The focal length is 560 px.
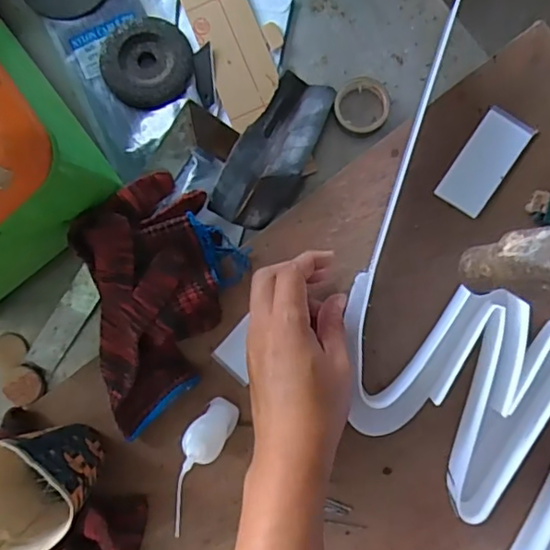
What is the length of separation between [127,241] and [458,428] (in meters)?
0.294

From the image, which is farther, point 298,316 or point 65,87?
point 65,87

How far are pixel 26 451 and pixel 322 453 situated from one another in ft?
0.661

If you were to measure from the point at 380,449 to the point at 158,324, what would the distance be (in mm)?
203

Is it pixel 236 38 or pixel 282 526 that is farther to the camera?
pixel 236 38

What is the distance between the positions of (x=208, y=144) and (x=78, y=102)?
0.413 feet

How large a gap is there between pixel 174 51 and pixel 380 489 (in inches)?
15.69

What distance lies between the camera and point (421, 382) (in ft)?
1.471

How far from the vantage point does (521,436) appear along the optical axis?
0.408 m

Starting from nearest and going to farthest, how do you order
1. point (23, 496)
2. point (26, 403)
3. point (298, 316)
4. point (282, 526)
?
point (282, 526) < point (298, 316) < point (23, 496) < point (26, 403)

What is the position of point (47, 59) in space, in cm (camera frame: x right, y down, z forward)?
(-19.9, -18.9, 49.2)

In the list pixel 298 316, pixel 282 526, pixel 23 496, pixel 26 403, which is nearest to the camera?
pixel 282 526

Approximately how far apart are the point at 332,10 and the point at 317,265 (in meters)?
0.221

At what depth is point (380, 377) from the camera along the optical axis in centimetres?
45.2

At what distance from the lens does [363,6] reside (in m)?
0.468

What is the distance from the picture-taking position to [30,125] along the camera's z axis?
0.308 metres

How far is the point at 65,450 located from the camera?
417 mm

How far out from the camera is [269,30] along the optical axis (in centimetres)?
47.0

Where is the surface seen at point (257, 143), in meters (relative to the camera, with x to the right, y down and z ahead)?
(-0.014, -0.106, 0.451)

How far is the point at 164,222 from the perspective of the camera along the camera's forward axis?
42.9cm

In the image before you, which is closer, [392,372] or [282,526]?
[282,526]

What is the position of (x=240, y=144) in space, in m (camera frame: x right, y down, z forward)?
(-0.027, -0.104, 0.446)

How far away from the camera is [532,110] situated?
0.436 metres
